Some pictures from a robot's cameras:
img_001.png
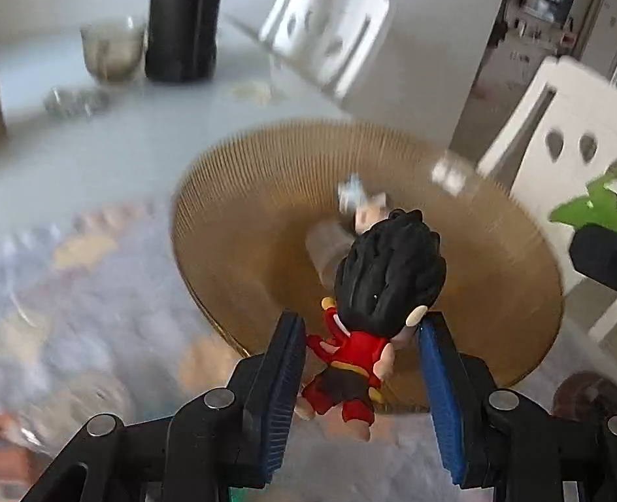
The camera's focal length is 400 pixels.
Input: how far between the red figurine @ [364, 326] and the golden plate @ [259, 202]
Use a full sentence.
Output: The segment joining the red figurine @ [364, 326] and the golden plate @ [259, 202] has a length of 227 millimeters.
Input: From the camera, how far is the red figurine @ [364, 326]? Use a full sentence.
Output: The red figurine @ [364, 326] sits 104 millimeters from the camera.
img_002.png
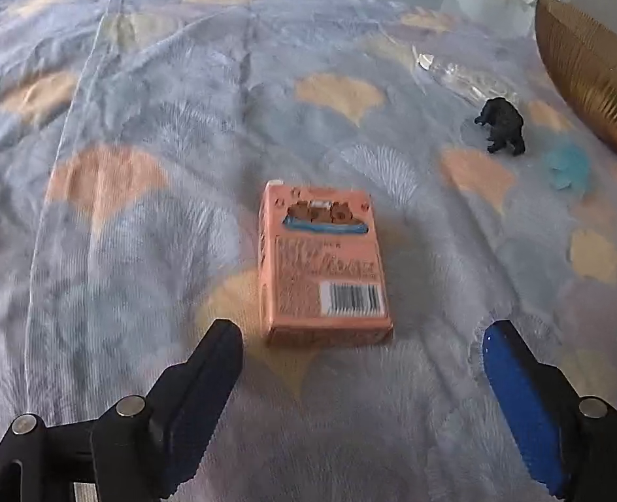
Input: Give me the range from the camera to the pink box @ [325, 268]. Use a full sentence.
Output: The depth of the pink box @ [325, 268] is 131 millimeters.
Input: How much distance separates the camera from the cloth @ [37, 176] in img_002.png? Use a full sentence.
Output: In camera coordinates, the cloth @ [37, 176] in img_002.png has a depth of 143 millimeters.
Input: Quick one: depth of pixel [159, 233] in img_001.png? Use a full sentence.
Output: Along the camera's viewing axis, pixel [159, 233] in img_001.png is 311 millimeters out.
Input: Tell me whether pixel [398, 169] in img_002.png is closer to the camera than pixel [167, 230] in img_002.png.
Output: no
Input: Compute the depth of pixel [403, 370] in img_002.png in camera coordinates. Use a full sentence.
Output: From where the picture was taken, pixel [403, 370] in img_002.png is about 135 millimeters away.
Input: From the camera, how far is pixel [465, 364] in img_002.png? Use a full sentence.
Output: Pixel [465, 364] in img_002.png has a depth from the camera of 140 millimeters.
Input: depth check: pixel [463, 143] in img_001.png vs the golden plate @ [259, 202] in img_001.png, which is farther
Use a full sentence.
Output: As for pixel [463, 143] in img_001.png and the golden plate @ [259, 202] in img_001.png, the farther away is pixel [463, 143] in img_001.png.
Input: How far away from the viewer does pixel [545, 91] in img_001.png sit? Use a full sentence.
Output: From the lens, pixel [545, 91] in img_001.png is about 557 millimeters away.
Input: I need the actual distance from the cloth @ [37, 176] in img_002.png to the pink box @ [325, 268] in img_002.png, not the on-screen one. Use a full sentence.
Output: The real-world distance between the cloth @ [37, 176] in img_002.png and the pink box @ [325, 268] in img_002.png is approximately 129 millimeters.
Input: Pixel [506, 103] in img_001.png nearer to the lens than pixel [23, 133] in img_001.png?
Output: no
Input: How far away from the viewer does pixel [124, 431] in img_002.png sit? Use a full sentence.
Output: Measured from the camera, pixel [124, 431] in img_002.png is 68 millimeters away.
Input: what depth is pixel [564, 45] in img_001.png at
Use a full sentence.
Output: Pixel [564, 45] in img_001.png appears at a camera distance of 3369 millimeters.
